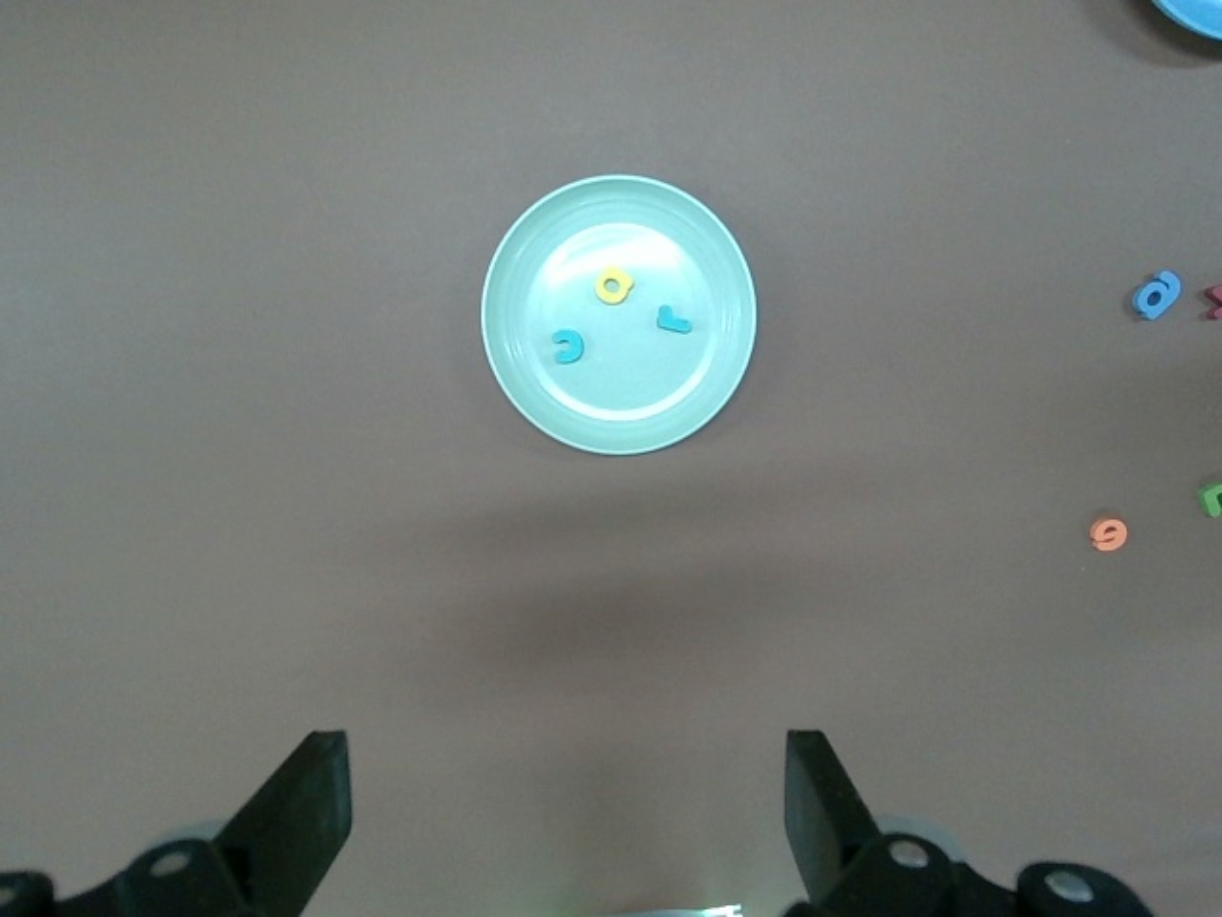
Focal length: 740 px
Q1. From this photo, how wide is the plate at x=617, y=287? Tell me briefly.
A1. Somewhere near 0.197 metres.

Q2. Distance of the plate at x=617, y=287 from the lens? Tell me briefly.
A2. 0.545 metres or so.

